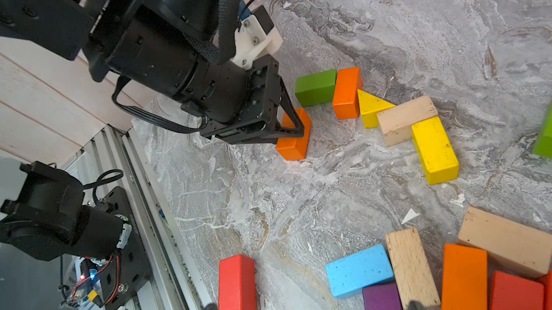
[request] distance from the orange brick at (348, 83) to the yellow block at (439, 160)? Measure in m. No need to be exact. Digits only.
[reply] 0.15
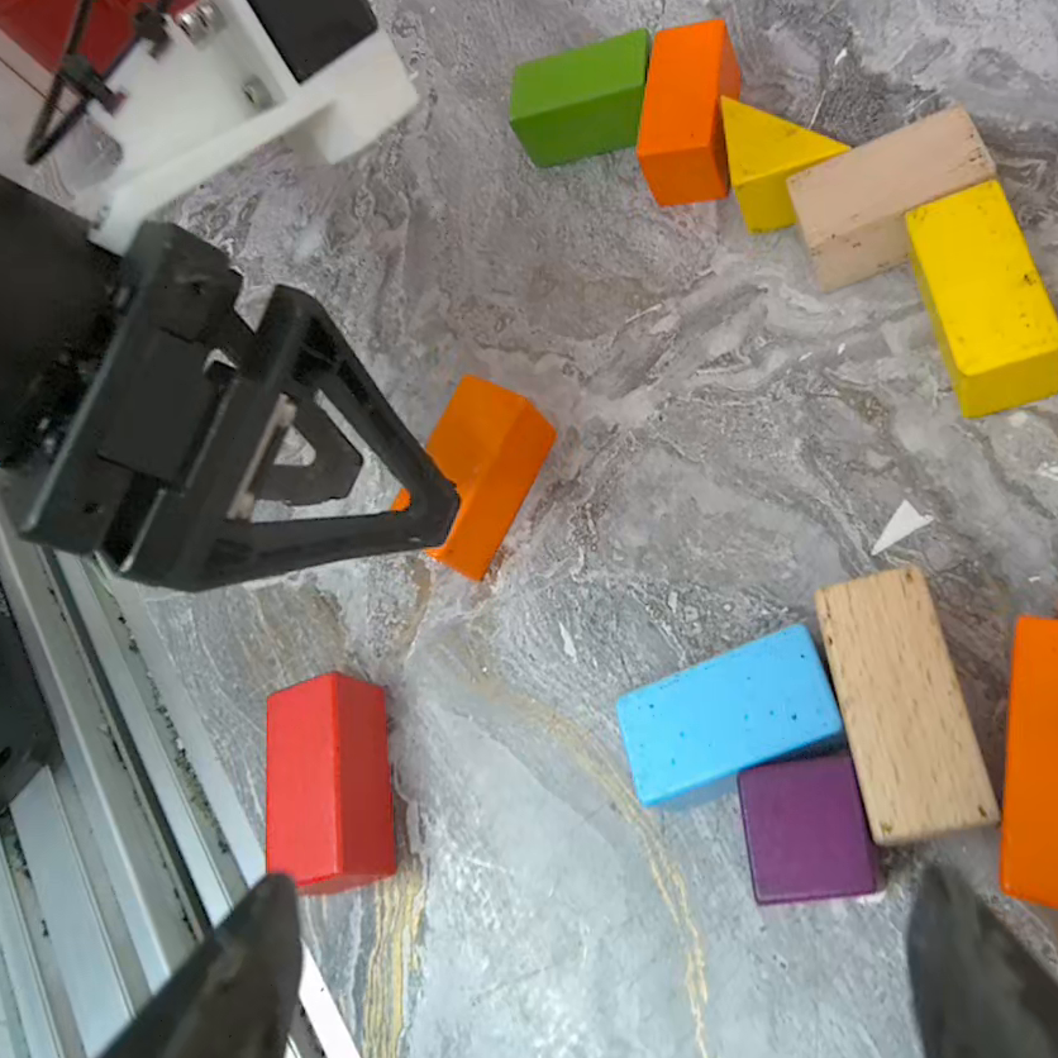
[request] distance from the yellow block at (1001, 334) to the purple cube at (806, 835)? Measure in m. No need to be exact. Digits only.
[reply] 0.14
